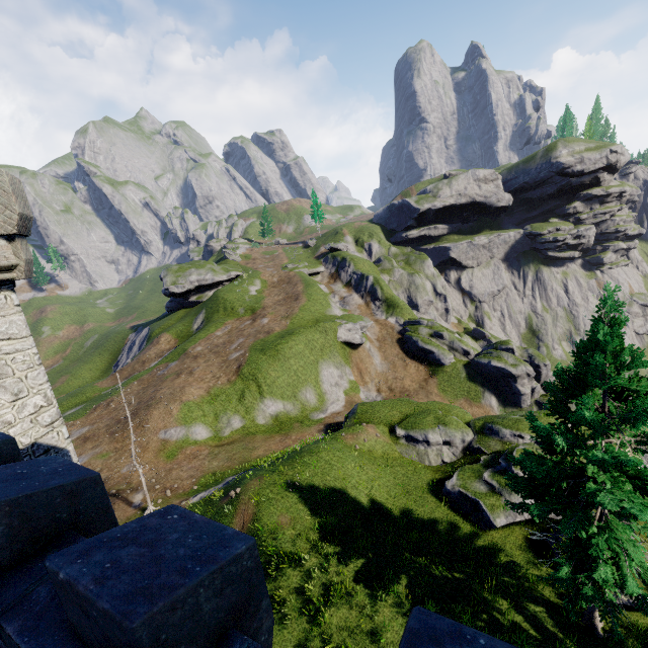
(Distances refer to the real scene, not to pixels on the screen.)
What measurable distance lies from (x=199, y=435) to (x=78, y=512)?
973 inches

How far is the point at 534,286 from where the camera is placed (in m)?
65.3

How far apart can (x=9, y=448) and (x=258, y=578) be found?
19.7 feet

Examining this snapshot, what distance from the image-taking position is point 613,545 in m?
9.56

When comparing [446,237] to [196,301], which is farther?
[446,237]

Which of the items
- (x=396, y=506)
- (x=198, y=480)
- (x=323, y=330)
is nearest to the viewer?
(x=396, y=506)

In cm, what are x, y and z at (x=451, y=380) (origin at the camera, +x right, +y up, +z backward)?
(1398, -618, -3566)

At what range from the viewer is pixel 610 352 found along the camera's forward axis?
962 cm

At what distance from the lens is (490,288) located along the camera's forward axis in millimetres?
64500

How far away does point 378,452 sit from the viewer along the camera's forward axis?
879 inches

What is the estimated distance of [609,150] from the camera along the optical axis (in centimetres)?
6050

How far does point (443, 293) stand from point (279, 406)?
130 feet

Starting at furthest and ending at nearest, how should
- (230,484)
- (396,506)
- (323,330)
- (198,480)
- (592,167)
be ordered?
(592,167) > (323,330) > (198,480) > (230,484) > (396,506)

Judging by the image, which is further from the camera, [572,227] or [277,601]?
[572,227]

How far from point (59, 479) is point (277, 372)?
1096 inches

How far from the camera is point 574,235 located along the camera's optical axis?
6288 centimetres

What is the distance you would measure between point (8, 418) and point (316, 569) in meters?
12.8

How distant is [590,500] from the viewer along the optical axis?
10398mm

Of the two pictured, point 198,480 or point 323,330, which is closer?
point 198,480

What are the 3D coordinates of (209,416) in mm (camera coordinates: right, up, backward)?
(-10264, -8274, -28938)

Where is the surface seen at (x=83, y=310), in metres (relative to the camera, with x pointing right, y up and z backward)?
(-58.73, 3.34, -79.12)

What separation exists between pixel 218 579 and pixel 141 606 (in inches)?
27.6

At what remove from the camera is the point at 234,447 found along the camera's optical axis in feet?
86.2
